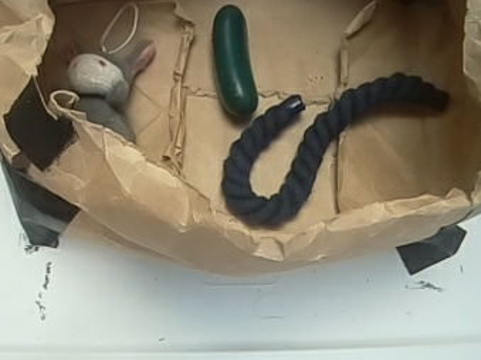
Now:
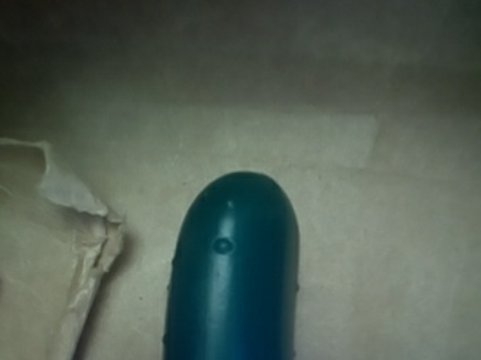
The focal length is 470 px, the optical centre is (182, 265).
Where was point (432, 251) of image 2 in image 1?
[286, 27]
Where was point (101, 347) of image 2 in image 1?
[191, 65]
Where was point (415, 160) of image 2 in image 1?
[278, 1]
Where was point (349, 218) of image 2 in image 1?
[261, 21]
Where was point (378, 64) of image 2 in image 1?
out of view
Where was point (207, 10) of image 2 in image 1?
out of view
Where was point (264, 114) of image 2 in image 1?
out of view
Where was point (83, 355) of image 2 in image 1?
[186, 67]
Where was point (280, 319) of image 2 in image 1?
[244, 38]
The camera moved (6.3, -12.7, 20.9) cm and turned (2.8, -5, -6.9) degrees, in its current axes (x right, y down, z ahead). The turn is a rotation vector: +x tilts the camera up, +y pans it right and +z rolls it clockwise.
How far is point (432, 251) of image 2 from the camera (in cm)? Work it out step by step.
In image 1: (286, 27)
Lens distortion: too large to triangulate
Estimated depth: about 9.0 cm
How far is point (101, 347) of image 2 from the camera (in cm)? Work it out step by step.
In image 1: (191, 65)
Lens distortion: small
Corrected for the turn = (191, 65) rotated by (-2.8, 5, 6.9) degrees = (254, 95)
Disparity in y = 95 - 347 = -252 px
Pixels from centre = 95 - 265 = -170 px
Depth = (focal length * move down - pixels from centre * move ahead) / disparity = (470 * (-12.7) - (-170) * 20.9) / (-252) = (-5969 - (-3553)) / (-252) = -2416 / (-252) = 9.6 cm
